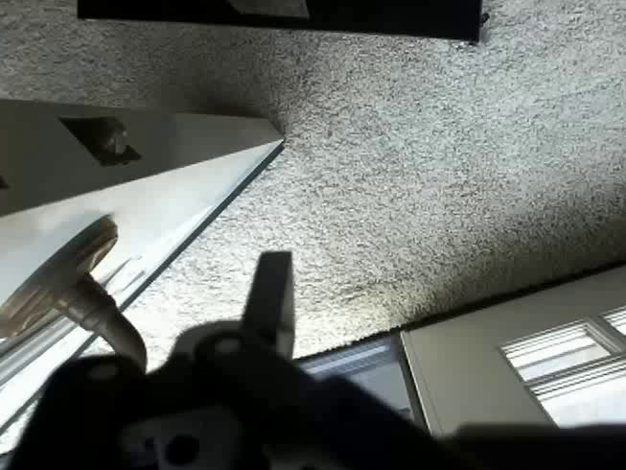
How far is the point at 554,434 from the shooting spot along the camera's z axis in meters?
0.099

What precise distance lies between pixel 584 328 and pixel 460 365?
19.4cm

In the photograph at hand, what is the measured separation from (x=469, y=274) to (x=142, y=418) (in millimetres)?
1208

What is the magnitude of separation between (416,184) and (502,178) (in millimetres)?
156

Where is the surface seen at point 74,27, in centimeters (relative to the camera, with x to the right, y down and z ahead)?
(-41.3, -36.1, 122.5)

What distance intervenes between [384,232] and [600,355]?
0.448 meters

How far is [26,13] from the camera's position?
4.018 feet

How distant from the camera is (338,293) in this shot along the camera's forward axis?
1.285 meters

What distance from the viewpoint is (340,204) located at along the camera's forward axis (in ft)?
4.126

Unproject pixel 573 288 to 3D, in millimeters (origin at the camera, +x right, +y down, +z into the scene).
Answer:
(463, 94, 1231)

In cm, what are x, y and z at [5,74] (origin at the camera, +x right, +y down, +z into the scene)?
(-53.7, -28.2, 124.7)

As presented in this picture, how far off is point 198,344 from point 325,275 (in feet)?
3.817

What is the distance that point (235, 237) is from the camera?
126.9 cm

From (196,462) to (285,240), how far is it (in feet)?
3.775

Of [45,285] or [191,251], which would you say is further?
[191,251]

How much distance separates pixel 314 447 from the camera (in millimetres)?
89

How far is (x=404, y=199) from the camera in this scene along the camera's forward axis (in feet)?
4.113

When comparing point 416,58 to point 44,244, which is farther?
point 416,58

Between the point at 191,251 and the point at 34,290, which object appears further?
the point at 191,251

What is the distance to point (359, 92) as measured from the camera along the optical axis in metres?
1.222

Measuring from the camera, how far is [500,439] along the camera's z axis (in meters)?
0.096
